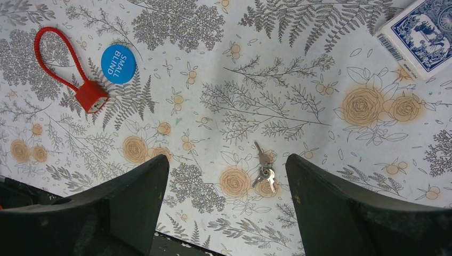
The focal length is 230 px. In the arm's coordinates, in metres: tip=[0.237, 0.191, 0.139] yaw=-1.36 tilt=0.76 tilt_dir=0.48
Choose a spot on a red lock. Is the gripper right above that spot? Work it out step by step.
Red lock: pixel (91, 96)
Spot straight below the gripper: (255, 129)
Error right in the picture: about -0.212 m
Error up in the picture: about 0.041 m
Picture right, in the arm's axes = (cos(yaw), sin(yaw)) = (cos(-1.36), sin(-1.36)) = (0.209, -0.978)
Picture up, in the arm's axes = (-sin(yaw), cos(yaw)) = (0.978, 0.209)
Move = error right * picture right + error up * picture up = -0.212 * (0.209, -0.978) + 0.041 * (0.978, 0.209) = (-0.004, 0.216) m
Goal = tip + move = (0.237, 0.191) + (-0.004, 0.216) = (0.233, 0.407) m
Distance to move = sqrt((-0.004)^2 + 0.216^2) = 0.216 m
Lined up (within 0.02 m)? 0.216 >= 0.02, so no
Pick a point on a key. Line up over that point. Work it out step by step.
Key: pixel (264, 159)
Spot straight below the gripper: (255, 129)
Error right in the picture: about 0.013 m
Error up in the picture: about -0.036 m
Picture right, in the arm's axes = (cos(yaw), sin(yaw)) = (cos(-1.36), sin(-1.36)) = (0.209, -0.978)
Picture up, in the arm's axes = (-sin(yaw), cos(yaw)) = (0.978, 0.209)
Move = error right * picture right + error up * picture up = 0.013 * (0.209, -0.978) + (-0.036) * (0.978, 0.209) = (-0.032, -0.020) m
Goal = tip + move = (0.237, 0.191) + (-0.032, -0.020) = (0.205, 0.171) m
Distance to move = sqrt((-0.032)^2 + (-0.020)^2) = 0.038 m
Lined up to begin with (within 0.02 m)? 0.038 >= 0.02, so no
